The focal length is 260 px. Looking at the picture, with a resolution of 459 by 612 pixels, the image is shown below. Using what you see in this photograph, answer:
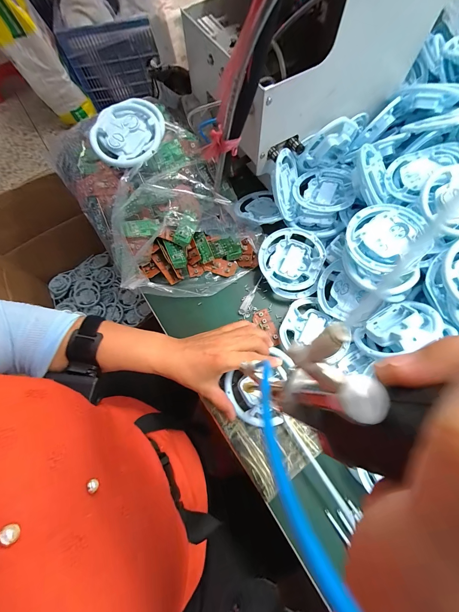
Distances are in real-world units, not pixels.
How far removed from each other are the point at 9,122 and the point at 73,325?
6.841 feet

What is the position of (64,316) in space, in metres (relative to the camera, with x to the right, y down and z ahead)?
(-0.209, 0.013, 0.329)

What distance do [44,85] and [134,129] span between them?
1.382m

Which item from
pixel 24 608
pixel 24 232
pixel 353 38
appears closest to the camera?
pixel 24 608

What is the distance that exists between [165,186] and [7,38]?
1479mm

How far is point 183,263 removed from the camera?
1.453 ft

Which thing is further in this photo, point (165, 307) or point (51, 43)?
point (51, 43)

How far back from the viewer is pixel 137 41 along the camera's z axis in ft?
4.222

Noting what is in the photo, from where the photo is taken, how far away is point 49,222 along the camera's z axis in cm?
99.9

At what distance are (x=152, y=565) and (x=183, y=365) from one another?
0.175m

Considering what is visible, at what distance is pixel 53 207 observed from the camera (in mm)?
978

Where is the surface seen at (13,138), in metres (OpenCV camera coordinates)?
(-1.282, -0.994, 1.548)

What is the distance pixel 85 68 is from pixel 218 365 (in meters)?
1.816

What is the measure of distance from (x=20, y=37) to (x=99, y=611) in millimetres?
1795

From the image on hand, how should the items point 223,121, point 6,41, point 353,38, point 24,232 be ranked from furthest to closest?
point 6,41
point 24,232
point 353,38
point 223,121

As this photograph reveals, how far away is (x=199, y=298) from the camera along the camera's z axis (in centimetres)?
43.7

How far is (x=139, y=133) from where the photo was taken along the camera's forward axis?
1.289 feet

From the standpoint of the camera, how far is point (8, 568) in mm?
136

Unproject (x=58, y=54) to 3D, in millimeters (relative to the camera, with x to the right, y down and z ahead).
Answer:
(-771, -1132, 1174)

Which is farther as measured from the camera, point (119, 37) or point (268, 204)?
point (119, 37)

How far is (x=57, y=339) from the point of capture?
313 millimetres

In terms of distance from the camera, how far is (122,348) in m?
0.325
